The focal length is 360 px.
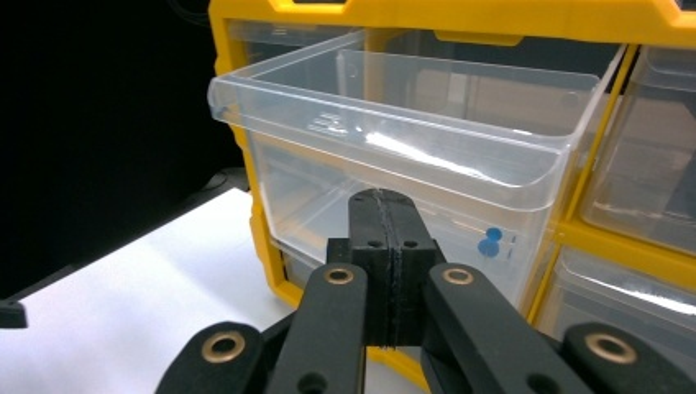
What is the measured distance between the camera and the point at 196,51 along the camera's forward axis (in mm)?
1388

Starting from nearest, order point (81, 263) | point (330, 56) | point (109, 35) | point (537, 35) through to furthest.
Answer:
point (537, 35), point (330, 56), point (109, 35), point (81, 263)

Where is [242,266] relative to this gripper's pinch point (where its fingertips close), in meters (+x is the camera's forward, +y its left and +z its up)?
(0.353, 0.146, -0.085)

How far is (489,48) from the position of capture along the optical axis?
165 millimetres

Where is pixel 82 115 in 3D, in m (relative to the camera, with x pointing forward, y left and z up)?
(1.158, 0.865, 0.266)

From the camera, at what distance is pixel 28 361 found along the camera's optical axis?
14.28 inches

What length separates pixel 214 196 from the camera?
173.7 cm

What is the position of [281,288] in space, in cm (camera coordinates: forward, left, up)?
(39.6, 7.3, -10.1)

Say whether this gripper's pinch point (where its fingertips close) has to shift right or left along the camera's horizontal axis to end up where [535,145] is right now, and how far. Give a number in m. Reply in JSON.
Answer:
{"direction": "right", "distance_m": 0.029}

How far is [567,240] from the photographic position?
0.175 m

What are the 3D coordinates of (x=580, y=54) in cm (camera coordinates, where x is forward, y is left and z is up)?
(14.2, -9.3, 5.7)

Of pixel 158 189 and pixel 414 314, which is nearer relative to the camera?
pixel 414 314

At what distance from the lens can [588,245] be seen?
0.557 feet

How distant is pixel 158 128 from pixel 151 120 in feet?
0.147

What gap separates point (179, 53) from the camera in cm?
133.9

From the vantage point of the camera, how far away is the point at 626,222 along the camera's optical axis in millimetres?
159

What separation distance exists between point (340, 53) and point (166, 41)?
137.4 cm

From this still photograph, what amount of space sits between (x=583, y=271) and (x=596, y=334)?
0.466 ft

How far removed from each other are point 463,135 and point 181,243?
51.4 centimetres

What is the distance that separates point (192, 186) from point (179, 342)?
4.517 feet

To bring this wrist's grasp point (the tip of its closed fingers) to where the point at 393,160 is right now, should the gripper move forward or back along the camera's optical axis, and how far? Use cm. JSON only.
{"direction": "back", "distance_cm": 2.1}

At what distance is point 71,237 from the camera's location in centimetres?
127.6

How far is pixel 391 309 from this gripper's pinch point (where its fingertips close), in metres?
0.033

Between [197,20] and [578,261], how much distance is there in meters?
1.517

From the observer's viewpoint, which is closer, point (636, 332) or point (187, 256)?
point (636, 332)

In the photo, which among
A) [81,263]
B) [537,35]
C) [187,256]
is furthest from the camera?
[81,263]

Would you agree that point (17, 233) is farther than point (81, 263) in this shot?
No
